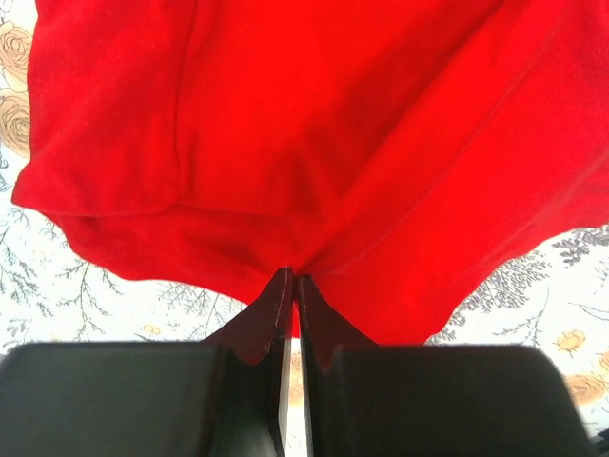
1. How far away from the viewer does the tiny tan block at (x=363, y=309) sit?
Not found.
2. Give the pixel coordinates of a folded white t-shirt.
No folded white t-shirt visible.
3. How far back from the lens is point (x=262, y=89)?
17.5cm.
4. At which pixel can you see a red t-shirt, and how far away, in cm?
(x=314, y=143), 18.6cm
